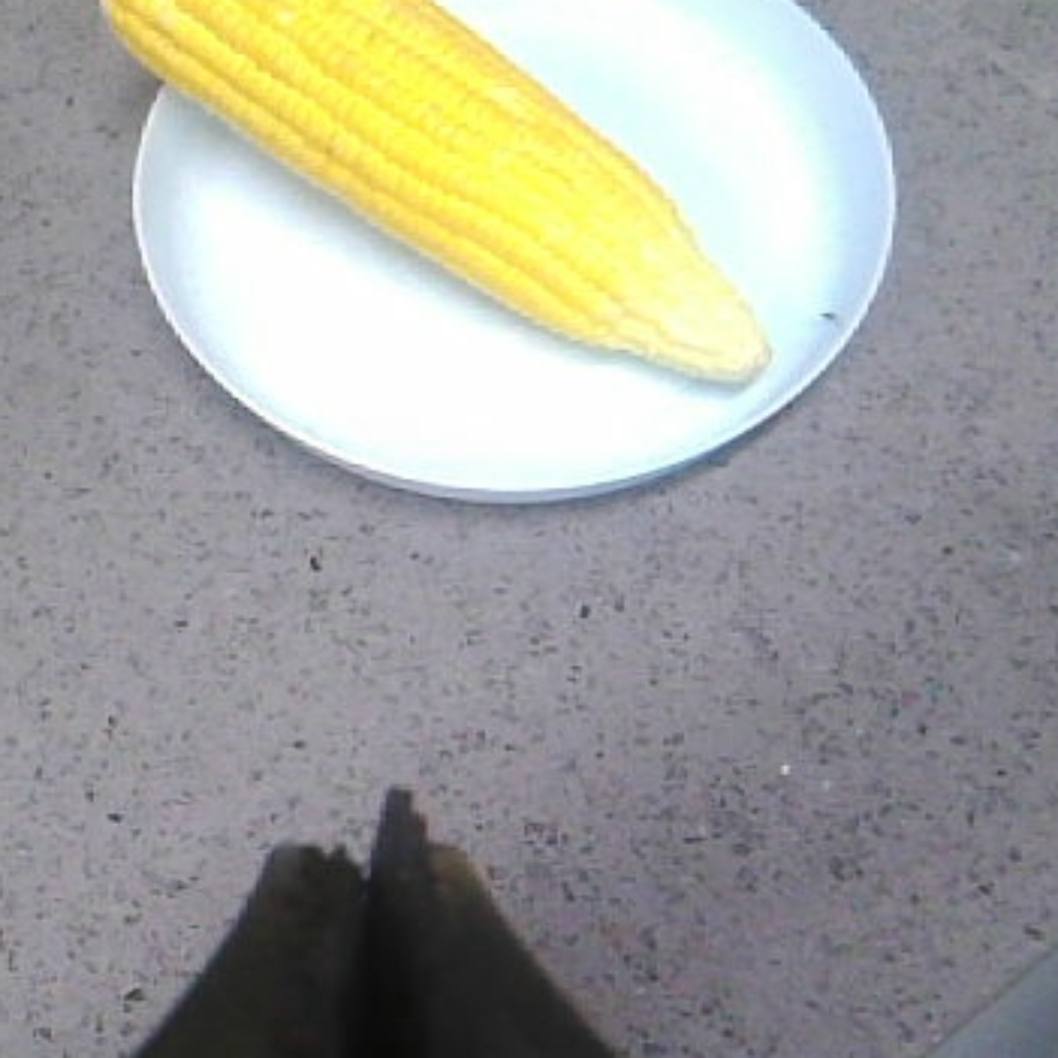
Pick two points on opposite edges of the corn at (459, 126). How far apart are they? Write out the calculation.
Real size ≈ 4.6 cm
Endpoints: (386, 231), (506, 60)
Apparent size = √((506 − 386)² + (231 − 60)²) = 209 px
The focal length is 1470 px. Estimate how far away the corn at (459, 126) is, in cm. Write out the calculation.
Distance = focal length × real size / apparent size = 1470 × 4.6 / 209 = 32.4 cm
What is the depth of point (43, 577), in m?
0.337
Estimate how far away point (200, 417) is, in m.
0.354
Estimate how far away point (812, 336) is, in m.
0.346
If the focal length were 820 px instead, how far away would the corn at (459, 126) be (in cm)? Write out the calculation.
Distance = focal length × real size / apparent size = 820 × 4.6 / 209 = 18.0 cm
